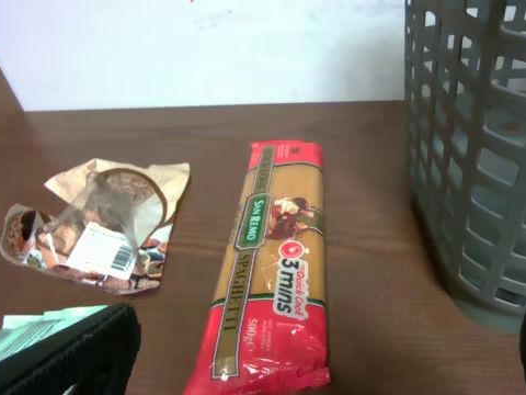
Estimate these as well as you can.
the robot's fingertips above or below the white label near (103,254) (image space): below
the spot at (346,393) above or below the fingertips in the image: below
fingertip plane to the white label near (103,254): 18.3 centimeters
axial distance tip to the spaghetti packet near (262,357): 8.5 centimeters
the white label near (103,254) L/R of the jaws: left
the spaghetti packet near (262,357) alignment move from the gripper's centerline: left by 2.8 centimeters, down by 11.5 centimeters
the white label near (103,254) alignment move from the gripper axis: left by 17.7 centimeters, down by 10.6 centimeters
